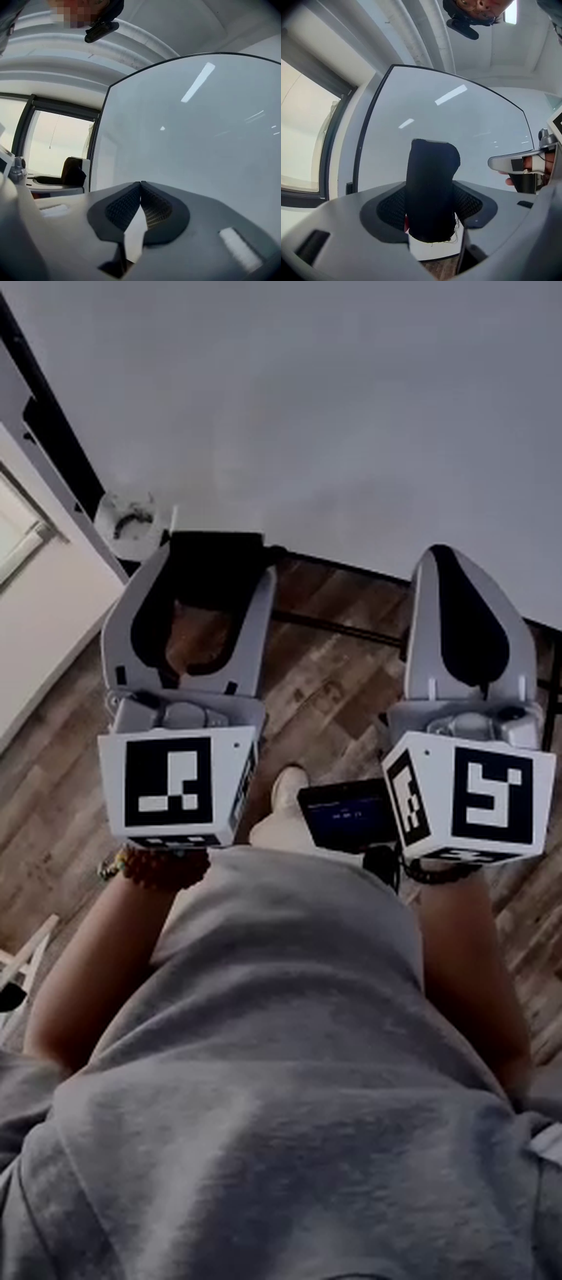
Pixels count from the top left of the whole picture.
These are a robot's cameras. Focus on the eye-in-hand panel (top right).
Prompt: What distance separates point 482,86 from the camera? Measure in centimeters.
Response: Roughly 39.9 centimeters.

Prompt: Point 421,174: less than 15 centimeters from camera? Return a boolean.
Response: True

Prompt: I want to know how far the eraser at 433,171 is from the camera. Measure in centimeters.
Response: Somewhere near 9.3 centimeters.

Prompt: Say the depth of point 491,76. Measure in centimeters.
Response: It's 118.9 centimeters away.

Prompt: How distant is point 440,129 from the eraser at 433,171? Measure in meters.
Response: 0.204 meters

